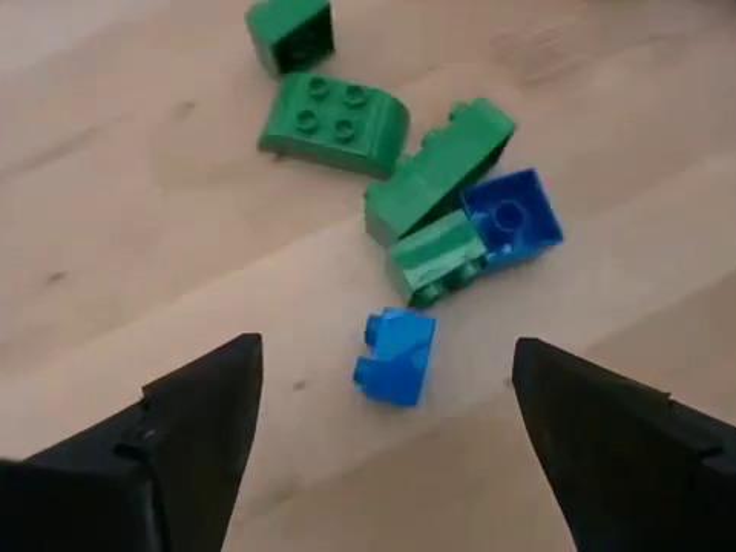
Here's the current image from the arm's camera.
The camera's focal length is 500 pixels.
Query: distance camera the small blue studded plastic brick
Result: 17.0 centimeters
